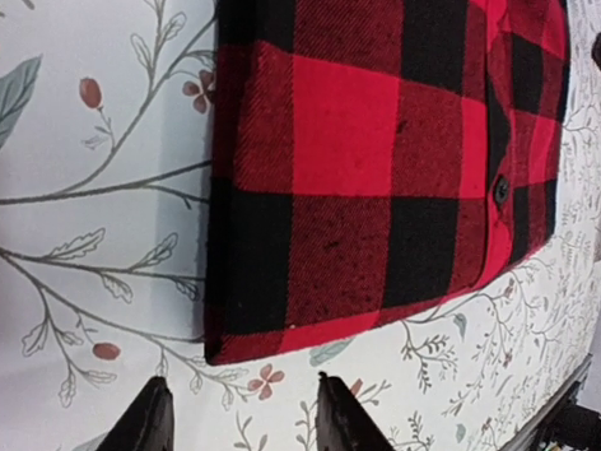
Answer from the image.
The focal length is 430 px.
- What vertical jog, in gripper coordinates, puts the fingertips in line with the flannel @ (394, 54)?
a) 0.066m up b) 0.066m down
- a
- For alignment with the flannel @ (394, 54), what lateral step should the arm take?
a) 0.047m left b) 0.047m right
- b
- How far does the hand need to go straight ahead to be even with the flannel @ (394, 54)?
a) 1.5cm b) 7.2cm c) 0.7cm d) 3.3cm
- b
